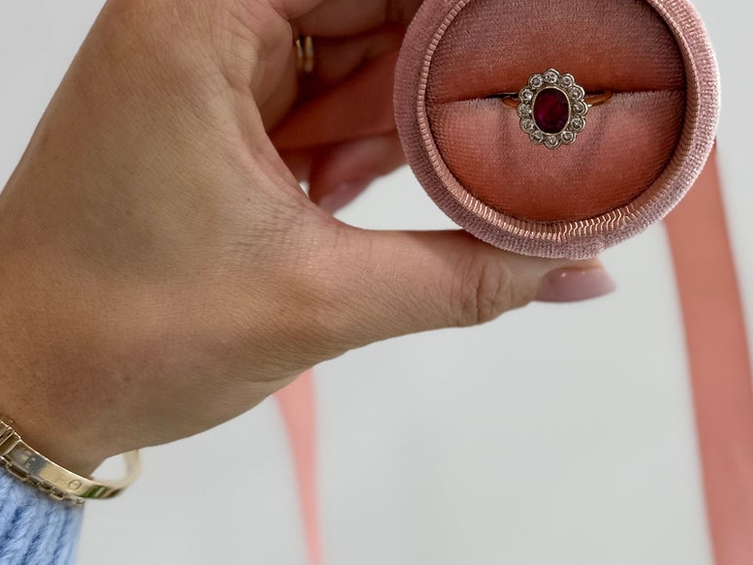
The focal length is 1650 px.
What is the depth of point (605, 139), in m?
0.277
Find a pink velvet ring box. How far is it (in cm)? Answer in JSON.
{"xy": [567, 91], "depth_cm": 27.6}
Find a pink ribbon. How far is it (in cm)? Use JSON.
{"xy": [726, 552], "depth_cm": 35.3}
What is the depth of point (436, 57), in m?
0.280
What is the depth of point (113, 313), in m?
0.284
